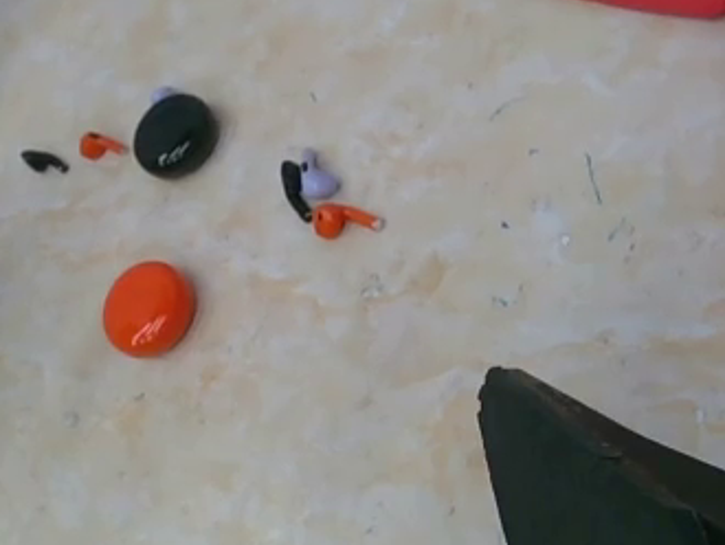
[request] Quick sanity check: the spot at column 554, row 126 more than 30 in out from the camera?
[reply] no
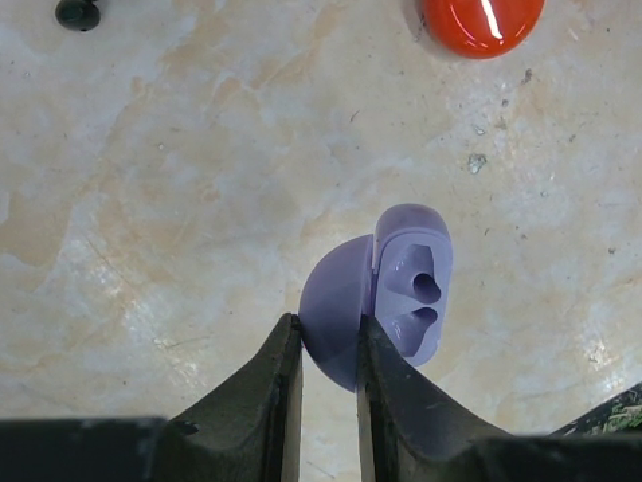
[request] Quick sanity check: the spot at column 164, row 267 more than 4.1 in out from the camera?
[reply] yes
